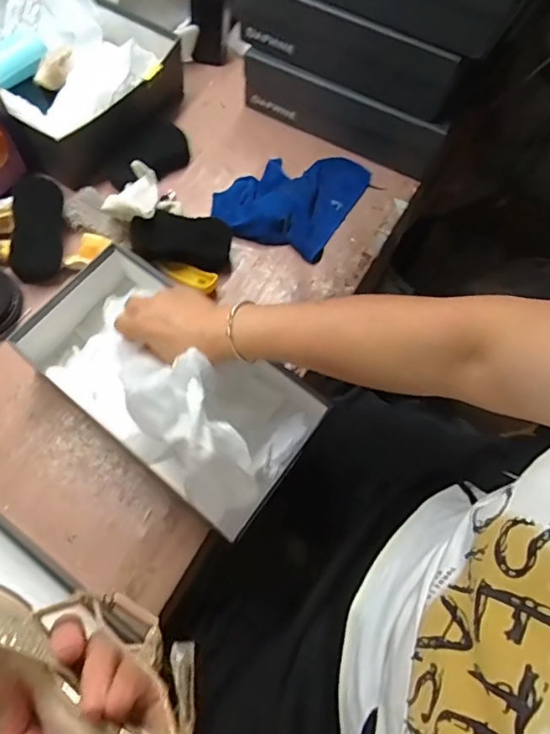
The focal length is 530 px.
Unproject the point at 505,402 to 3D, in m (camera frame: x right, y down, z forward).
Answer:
(0.159, 0.021, 0.397)

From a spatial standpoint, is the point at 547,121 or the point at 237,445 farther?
the point at 547,121

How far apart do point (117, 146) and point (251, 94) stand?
225mm

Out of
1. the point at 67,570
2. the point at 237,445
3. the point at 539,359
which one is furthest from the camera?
the point at 67,570

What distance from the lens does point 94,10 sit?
692mm

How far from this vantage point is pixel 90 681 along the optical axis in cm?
27.9

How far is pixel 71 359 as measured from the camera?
0.587 m

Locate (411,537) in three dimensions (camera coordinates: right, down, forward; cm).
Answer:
(11.3, 14.1, 49.3)

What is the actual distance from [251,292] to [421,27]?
0.357 metres

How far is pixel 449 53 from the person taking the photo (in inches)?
22.49

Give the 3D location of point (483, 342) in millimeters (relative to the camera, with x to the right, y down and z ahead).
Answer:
(146, -20, 394)

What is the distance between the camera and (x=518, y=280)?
1.103 m

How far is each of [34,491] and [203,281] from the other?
0.984ft

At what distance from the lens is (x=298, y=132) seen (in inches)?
29.73

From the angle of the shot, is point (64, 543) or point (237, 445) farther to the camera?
point (64, 543)

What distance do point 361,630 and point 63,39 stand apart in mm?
809

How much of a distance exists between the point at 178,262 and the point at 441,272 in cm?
74.5

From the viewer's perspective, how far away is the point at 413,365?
429mm

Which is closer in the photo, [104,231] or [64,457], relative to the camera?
[64,457]

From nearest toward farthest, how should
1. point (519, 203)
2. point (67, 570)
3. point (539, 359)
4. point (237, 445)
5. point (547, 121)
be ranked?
point (539, 359), point (237, 445), point (67, 570), point (547, 121), point (519, 203)

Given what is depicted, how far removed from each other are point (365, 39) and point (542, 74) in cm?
44.5

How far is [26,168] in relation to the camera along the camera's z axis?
68.0 centimetres

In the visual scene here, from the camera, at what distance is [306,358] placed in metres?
0.464
